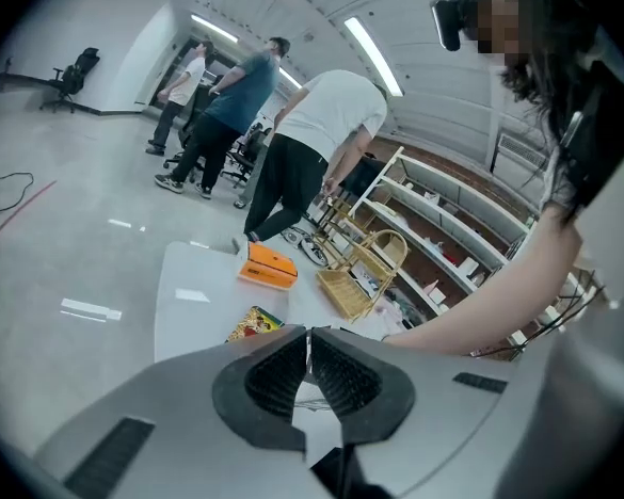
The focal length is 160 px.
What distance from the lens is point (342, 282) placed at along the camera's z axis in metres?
0.735

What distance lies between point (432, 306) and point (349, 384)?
73.69 inches

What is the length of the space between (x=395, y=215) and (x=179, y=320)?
2352 millimetres

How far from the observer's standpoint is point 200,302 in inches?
10.26

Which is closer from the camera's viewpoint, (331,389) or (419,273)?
(331,389)

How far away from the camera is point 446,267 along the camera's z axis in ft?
5.670

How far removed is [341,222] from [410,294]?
4.822 ft

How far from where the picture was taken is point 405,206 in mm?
2351

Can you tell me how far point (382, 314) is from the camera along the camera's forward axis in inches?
29.63

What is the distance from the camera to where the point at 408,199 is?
209.0cm

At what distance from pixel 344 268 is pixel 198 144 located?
2.063m

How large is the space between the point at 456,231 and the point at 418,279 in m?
0.830

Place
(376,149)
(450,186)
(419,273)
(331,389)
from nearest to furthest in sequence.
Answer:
(331,389) < (450,186) < (419,273) < (376,149)

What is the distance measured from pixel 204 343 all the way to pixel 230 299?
118 mm

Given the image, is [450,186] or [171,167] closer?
[171,167]

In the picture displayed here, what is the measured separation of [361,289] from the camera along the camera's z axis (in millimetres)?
712

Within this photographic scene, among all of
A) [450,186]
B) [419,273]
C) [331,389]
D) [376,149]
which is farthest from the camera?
[376,149]

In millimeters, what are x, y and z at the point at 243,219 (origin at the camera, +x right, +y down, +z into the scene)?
(-747, -334, 1664)

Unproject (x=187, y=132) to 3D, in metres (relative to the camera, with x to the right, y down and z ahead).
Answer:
(-1.316, -1.244, 1.215)

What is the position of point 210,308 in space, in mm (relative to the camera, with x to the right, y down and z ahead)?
(-192, 113, 266)

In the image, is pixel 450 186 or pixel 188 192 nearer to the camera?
pixel 188 192

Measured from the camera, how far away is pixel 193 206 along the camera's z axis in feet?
4.002

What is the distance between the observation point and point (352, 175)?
2.725 metres
